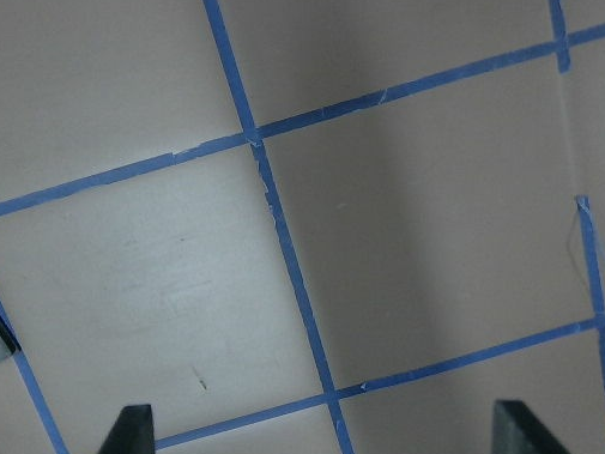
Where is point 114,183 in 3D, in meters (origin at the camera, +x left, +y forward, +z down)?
(0.149, 0.440, -0.034)

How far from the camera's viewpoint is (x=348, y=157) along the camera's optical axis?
0.446 meters

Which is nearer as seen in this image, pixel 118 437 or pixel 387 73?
pixel 118 437

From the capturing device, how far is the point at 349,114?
435 millimetres

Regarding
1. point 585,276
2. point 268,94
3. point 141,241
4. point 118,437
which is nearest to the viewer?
point 118,437

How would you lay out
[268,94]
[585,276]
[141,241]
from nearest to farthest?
[268,94] < [141,241] < [585,276]

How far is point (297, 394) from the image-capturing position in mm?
515

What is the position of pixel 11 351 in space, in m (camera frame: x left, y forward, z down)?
(0.250, 0.474, 0.107)

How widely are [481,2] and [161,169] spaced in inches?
10.71

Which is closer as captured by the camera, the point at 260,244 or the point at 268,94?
the point at 268,94

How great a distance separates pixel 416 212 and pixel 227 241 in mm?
158

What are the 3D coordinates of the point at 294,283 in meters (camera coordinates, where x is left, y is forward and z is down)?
(0.007, 0.480, 0.048)

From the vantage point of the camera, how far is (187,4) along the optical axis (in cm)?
40.1

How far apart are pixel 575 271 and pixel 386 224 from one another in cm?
17.5

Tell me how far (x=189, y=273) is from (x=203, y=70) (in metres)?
0.167

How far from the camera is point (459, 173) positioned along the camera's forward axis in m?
0.457

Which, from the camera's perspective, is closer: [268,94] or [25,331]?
[268,94]

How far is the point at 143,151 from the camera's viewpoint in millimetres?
434

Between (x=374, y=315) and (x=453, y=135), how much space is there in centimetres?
16.7

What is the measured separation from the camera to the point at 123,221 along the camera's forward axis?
0.450 meters

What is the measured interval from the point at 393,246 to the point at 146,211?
0.675 feet

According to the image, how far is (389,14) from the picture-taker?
0.411 metres

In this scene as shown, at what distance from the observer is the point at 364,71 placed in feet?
1.393
